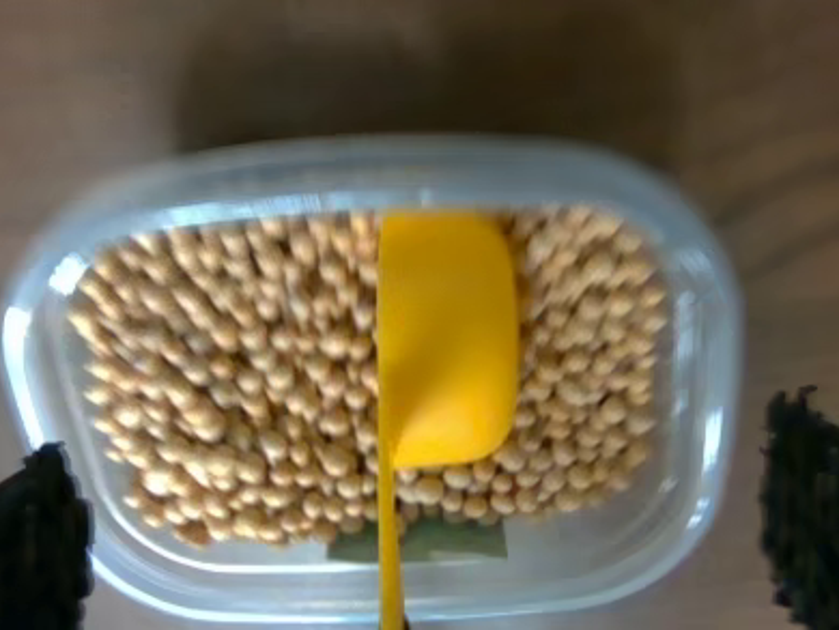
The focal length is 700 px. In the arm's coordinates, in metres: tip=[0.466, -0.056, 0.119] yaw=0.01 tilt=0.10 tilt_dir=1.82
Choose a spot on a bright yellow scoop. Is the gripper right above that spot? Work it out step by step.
Bright yellow scoop: at (448, 340)
Spot straight below the gripper: (405, 316)
Error right in the image ~ 0.009 m
Error up in the image ~ -0.005 m
Image right, in the arm's axes = (cos(yaw), sin(yaw)) = (cos(0.01), sin(0.01)) = (1.000, 0.010)
Image up, in the arm's axes = (-sin(yaw), cos(yaw)) = (-0.010, 1.000)
Move = error right * image right + error up * image up = 0.009 * (1.000, 0.010) + (-0.005) * (-0.010, 1.000) = (0.009, -0.005) m
New position = tip + move = (0.466, -0.056) + (0.009, -0.005) = (0.475, -0.061) m
Distance to move = sqrt(0.009**2 + (-0.005)**2) = 0.010 m
Lined up (within 0.02 m)? 0.010 < 0.02, so yes
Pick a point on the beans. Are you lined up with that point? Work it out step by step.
Beans: at (211, 373)
Spot straight below the gripper: (405, 316)
Error right in the image ~ -0.047 m
Error up in the image ~ -0.022 m
Image right, in the arm's axes = (cos(yaw), sin(yaw)) = (cos(0.01), sin(0.01)) = (1.000, 0.010)
Image up, in the arm's axes = (-sin(yaw), cos(yaw)) = (-0.010, 1.000)
Move = error right * image right + error up * image up = -0.047 * (1.000, 0.010) + (-0.022) * (-0.010, 1.000) = (-0.047, -0.022) m
New position = tip + move = (0.466, -0.056) + (-0.047, -0.022) = (0.419, -0.078) m
Distance to move = sqrt((-0.047)**2 + (-0.022)**2) = 0.052 m
Lined up (within 0.02 m)? 0.052 >= 0.02, so no
